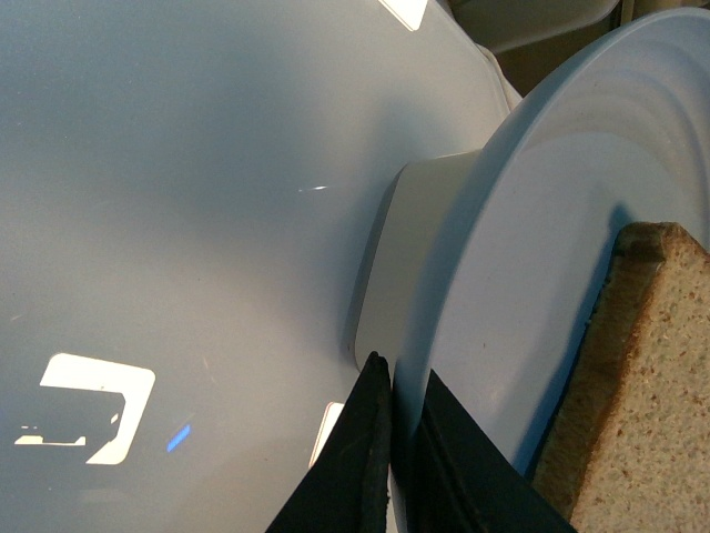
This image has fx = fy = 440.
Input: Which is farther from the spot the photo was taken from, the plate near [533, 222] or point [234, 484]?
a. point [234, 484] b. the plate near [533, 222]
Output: a
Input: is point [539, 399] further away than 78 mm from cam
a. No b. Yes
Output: b
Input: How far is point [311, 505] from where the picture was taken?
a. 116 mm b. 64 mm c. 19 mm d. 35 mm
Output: b
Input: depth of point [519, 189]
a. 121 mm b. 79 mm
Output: a
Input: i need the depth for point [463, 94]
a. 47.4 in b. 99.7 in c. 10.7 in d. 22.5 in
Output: d
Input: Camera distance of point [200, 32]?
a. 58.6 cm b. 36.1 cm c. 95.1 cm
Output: b
